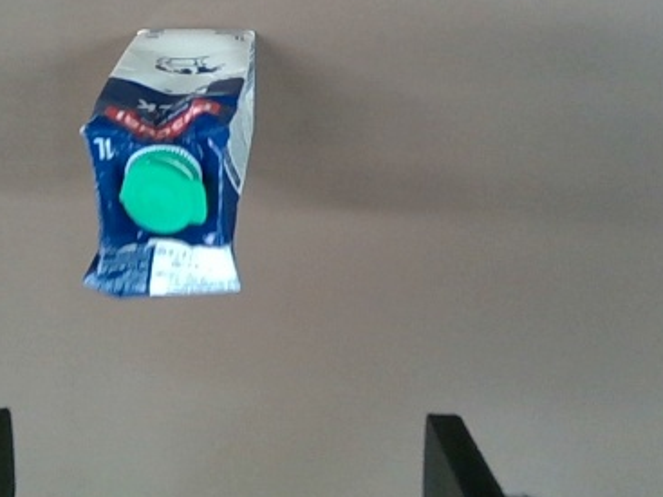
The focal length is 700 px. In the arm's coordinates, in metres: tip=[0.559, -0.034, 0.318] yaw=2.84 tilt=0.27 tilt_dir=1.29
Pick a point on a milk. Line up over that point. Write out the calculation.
Milk: pixel (172, 190)
Going straight down, the gripper lands at: (239, 194)
Error right in the picture ≈ -0.026 m
Error up in the picture ≈ 0.010 m
Picture right, in the arm's axes = (cos(yaw), sin(yaw)) = (cos(2.84), sin(2.84)) = (-0.955, 0.297)
Picture up, in the arm's axes = (-sin(yaw), cos(yaw)) = (-0.297, -0.955)
Move = error right × picture right + error up × picture up = -0.026 × (-0.955, 0.297) + 0.010 × (-0.297, -0.955) = (0.022, -0.017) m
New position = tip + move = (0.559, -0.034) + (0.022, -0.017) = (0.581, -0.051) m
Length of the move = √(0.022² + (-0.017)²) = 0.028 m
Already lined up (within 0.02 m)? 0.028 ≥ 0.02, so no
